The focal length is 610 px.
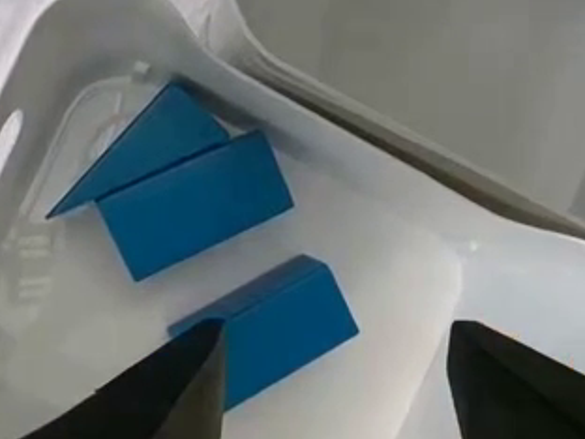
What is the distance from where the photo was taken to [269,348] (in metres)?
0.213

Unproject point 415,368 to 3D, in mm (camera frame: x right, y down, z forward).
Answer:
(53, 65, 266)

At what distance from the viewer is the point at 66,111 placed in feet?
0.714

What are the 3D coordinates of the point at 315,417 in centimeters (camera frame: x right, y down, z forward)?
(1.0, 8.4, 25.4)

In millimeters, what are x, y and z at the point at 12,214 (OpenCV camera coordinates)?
(-101, -2, 214)

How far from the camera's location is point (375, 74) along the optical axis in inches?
9.92

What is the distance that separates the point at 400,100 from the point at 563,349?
115mm

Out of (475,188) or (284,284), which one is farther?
(284,284)

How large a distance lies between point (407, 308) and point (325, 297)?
0.188ft

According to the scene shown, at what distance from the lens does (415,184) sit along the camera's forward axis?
0.213 metres

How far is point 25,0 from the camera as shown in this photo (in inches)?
8.33

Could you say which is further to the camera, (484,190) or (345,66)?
(345,66)

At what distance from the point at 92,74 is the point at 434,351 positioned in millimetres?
181

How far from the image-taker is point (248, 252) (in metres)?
0.240

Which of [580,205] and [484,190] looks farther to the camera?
[580,205]

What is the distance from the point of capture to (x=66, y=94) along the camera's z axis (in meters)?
0.215

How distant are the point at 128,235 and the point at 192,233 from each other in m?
0.021

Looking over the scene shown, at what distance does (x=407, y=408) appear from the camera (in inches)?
10.44

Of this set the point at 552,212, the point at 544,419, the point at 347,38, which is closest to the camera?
the point at 544,419

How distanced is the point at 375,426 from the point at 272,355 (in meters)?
0.077

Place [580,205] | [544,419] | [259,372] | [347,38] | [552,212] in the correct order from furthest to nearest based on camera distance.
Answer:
[580,205] > [347,38] > [259,372] > [552,212] > [544,419]

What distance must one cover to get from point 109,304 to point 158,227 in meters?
0.046

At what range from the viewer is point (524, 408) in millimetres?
78
